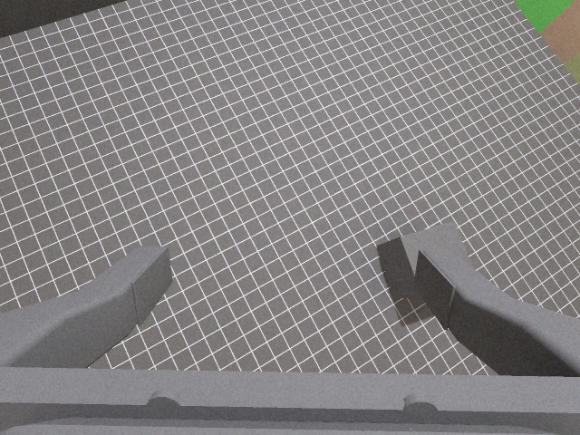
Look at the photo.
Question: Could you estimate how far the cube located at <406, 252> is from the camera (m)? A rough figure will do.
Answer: 0.24 meters or so.

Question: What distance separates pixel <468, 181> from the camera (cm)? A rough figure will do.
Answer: I'd estimate 32 centimeters.

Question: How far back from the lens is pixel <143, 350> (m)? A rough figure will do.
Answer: 0.25 meters or so.

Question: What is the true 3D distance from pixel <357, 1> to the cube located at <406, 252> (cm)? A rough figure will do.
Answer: Somewhere around 31 centimeters.

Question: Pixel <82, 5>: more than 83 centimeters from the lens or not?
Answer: Nope

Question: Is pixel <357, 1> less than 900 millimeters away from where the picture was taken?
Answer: Yep

